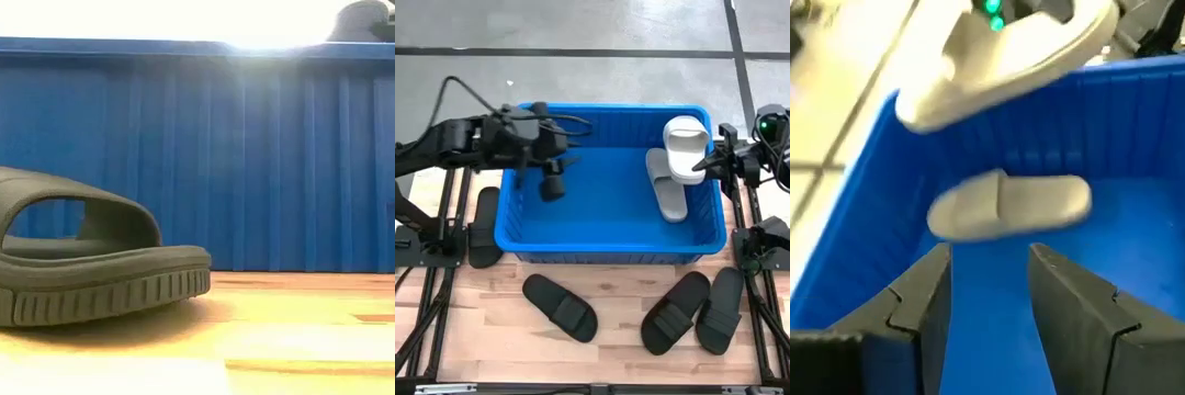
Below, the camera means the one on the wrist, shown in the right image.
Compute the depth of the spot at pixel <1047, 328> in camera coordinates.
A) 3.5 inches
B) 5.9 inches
A
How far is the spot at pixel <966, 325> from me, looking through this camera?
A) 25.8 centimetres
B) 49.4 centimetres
B
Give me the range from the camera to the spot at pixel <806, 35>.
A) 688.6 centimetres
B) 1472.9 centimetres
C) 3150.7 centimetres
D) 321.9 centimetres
D
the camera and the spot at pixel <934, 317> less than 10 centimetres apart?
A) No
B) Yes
B
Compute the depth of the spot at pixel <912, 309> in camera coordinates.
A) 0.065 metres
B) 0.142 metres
A
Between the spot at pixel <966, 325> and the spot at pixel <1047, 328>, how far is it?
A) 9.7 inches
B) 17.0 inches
B
